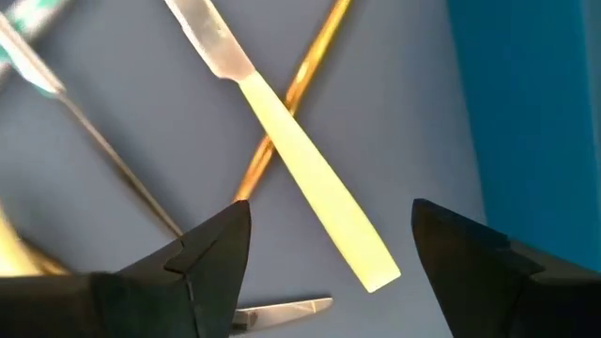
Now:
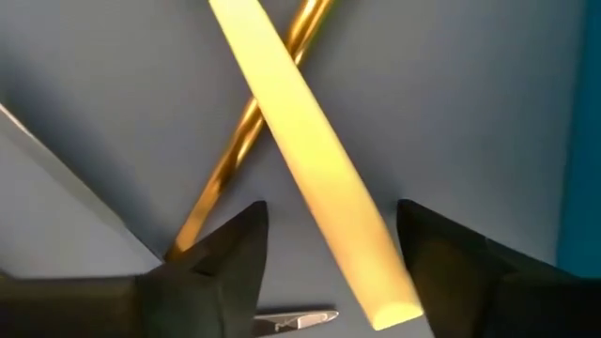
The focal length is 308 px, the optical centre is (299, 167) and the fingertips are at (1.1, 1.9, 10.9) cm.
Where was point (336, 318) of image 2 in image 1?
[332, 307]
